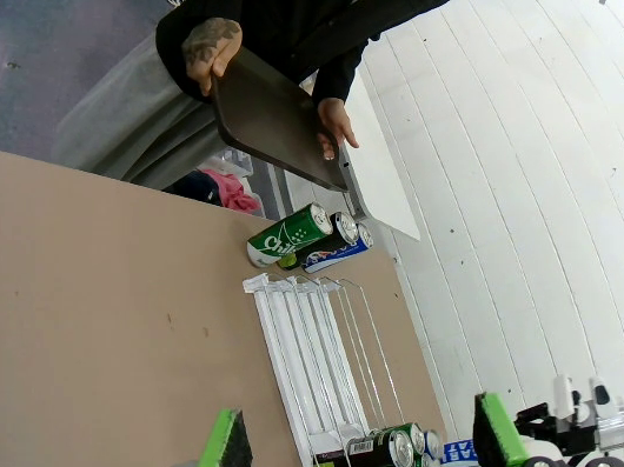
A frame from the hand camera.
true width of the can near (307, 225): 5cm
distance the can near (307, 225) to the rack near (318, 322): 21cm
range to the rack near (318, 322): 73cm
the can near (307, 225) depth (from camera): 58cm
